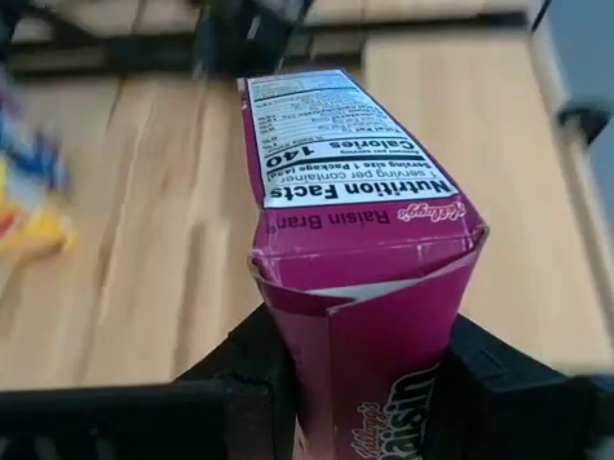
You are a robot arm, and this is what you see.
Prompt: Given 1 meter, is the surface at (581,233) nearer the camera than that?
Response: Yes.

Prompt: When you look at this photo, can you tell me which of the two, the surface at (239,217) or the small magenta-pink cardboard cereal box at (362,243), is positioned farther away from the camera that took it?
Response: surface at (239,217)

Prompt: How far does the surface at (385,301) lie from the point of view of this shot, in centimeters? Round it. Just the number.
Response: 6

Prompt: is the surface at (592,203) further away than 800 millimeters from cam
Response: No.

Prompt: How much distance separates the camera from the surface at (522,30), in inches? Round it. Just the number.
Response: 20

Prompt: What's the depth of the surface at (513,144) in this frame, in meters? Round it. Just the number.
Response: 0.43

